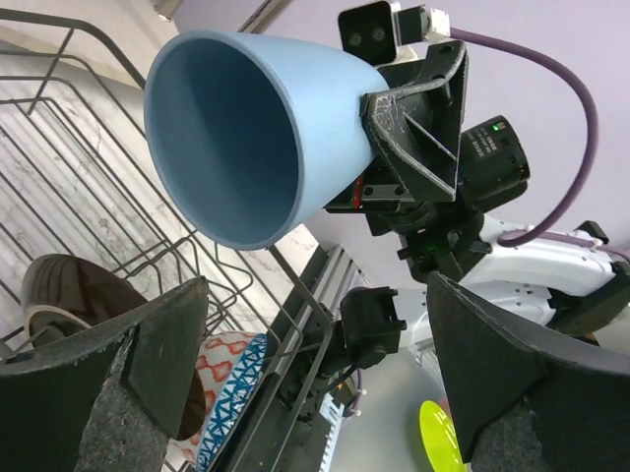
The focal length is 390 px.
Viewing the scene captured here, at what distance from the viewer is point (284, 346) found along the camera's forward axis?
1.693 ft

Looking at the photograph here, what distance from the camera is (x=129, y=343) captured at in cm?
8.9

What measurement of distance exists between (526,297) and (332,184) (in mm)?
407

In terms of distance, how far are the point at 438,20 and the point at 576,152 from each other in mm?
498

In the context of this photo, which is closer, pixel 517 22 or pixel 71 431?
pixel 71 431

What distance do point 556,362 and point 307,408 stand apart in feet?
1.53

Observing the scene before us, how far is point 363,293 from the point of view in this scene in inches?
19.58

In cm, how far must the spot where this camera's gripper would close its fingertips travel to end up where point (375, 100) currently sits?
7.6

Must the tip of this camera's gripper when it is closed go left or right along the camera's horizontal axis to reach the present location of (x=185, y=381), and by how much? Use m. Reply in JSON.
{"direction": "left", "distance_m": 0.042}

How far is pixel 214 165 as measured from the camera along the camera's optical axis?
169 mm

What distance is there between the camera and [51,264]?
23.2cm

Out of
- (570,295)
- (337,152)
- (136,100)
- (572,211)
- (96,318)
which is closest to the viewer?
(337,152)

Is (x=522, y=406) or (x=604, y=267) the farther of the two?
(x=604, y=267)

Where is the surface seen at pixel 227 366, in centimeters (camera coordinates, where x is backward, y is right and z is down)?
(-28.8, -6.9, 9.6)

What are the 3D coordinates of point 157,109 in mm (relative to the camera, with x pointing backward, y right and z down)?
(-143, -61, -48)

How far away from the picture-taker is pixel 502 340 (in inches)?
3.39

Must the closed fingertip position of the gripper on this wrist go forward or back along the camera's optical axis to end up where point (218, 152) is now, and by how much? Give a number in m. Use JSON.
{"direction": "forward", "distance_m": 0.021}

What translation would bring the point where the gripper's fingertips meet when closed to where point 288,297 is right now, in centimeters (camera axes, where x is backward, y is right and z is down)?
(-43.9, -4.7, 7.3)

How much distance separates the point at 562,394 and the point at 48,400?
0.282 feet

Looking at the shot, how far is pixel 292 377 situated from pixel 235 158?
0.38 m

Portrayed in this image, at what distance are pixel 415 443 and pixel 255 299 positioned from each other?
0.39 meters

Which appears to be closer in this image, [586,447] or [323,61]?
[586,447]

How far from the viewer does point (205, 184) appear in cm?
16.5

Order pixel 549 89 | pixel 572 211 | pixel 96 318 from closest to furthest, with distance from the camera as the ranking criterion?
pixel 96 318, pixel 549 89, pixel 572 211

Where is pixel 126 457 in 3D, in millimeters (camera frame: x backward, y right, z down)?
(-88, -45, 51)

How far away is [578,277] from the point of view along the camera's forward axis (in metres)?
0.41

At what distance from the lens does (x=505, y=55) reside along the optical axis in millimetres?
602
